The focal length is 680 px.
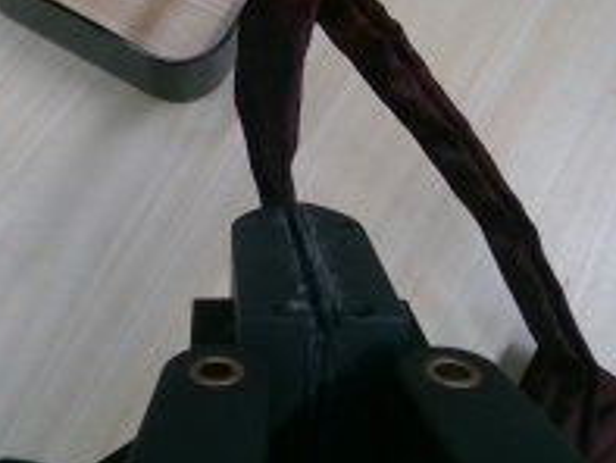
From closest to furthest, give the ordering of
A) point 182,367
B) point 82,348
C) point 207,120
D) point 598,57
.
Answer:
point 182,367
point 82,348
point 207,120
point 598,57

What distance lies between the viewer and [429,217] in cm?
23.8

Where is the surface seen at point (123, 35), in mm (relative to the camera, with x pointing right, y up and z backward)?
(-64, 68, -228)

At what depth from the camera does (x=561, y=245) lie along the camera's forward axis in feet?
0.794

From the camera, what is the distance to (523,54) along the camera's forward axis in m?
0.260

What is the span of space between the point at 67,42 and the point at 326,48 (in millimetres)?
92

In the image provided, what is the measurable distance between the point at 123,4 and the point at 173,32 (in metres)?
0.021

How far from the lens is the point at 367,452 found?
0.085 m

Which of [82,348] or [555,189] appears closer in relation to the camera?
[82,348]

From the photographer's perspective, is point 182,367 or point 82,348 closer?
point 182,367

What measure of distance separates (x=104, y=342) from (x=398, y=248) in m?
0.101

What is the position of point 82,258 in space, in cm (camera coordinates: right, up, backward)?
(-7.4, -0.9, -21.5)

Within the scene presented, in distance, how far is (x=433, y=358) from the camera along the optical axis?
0.079 metres

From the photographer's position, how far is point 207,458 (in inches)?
2.37

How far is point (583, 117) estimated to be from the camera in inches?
10.11

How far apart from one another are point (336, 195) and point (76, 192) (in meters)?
0.088

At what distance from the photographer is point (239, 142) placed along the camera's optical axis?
234 millimetres

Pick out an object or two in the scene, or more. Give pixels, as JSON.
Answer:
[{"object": "strap", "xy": [414, 111]}]
